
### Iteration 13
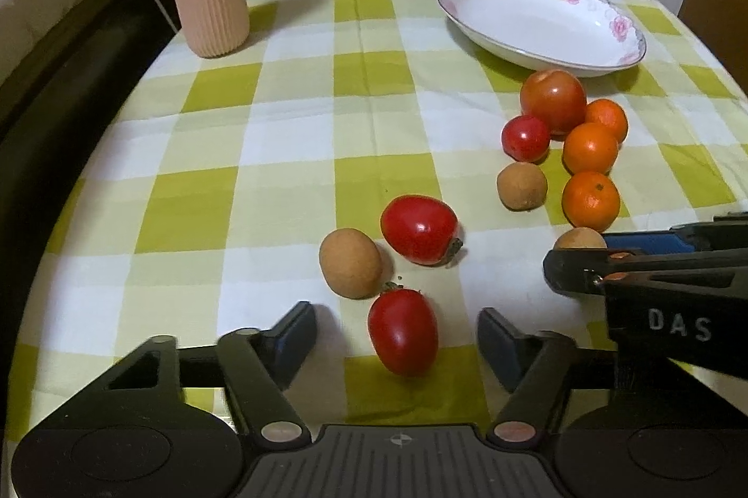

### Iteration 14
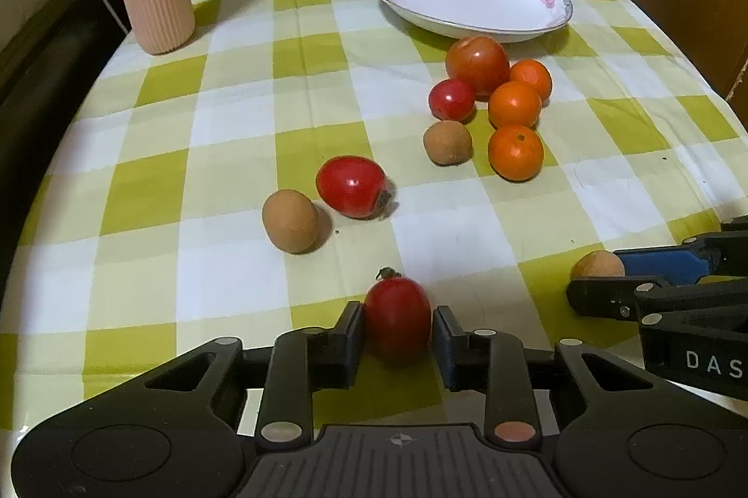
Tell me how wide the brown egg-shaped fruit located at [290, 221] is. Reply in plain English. About 2.6 cm across.
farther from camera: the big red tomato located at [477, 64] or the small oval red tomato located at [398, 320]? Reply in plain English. The big red tomato is deeper.
